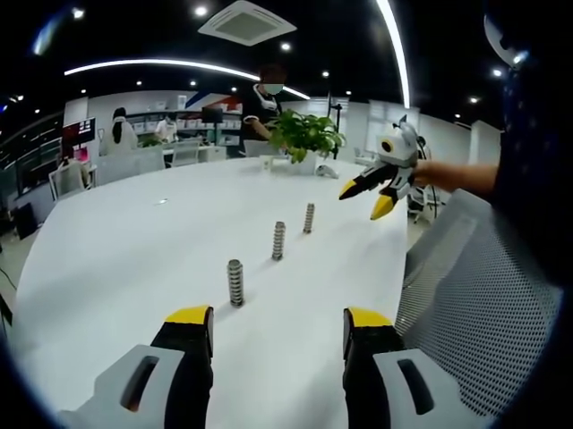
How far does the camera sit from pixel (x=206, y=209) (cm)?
Pixel (x=206, y=209) is at a depth of 42.9 cm.
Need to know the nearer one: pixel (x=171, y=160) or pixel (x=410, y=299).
Looking at pixel (x=171, y=160) and pixel (x=410, y=299), the camera sits closer to pixel (x=410, y=299).
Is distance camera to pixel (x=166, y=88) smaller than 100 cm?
no
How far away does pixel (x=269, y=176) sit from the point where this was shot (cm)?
The picture puts pixel (x=269, y=176) at a depth of 81.7 cm.
